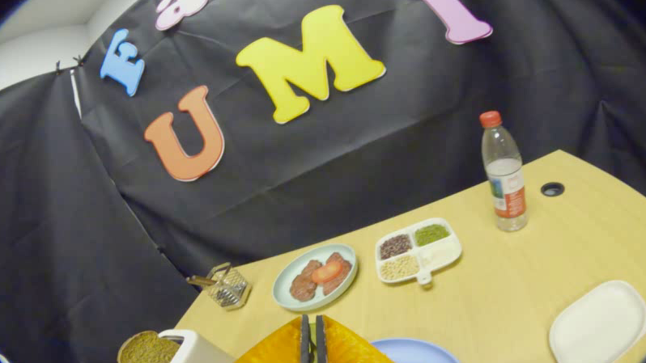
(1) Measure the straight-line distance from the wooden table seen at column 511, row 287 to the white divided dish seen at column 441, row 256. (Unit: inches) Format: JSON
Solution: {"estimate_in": 6}
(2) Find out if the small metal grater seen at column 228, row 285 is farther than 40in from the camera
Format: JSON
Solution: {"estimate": false}
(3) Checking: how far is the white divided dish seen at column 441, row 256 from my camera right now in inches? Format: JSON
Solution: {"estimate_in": 16}
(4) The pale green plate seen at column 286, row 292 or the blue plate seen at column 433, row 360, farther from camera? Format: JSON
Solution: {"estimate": "pale green plate"}
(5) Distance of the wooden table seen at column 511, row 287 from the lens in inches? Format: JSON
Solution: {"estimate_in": 11}
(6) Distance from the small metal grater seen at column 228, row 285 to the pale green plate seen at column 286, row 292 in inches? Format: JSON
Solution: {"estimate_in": 6}
